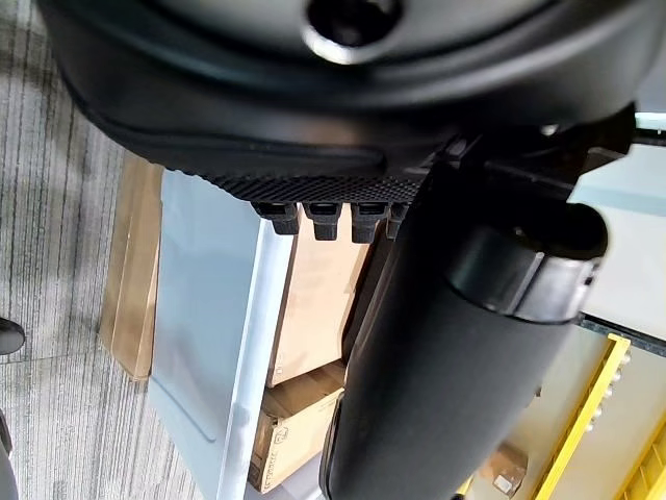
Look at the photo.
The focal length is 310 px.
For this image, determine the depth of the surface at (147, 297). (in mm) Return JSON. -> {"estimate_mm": 504}
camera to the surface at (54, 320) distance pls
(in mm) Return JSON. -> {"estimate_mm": 578}
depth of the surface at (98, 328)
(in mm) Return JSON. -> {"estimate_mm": 633}
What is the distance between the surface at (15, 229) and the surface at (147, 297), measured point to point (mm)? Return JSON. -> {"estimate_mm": 233}
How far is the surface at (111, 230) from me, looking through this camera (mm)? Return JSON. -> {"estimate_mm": 588}
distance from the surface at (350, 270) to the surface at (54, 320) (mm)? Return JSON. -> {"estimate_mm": 549}
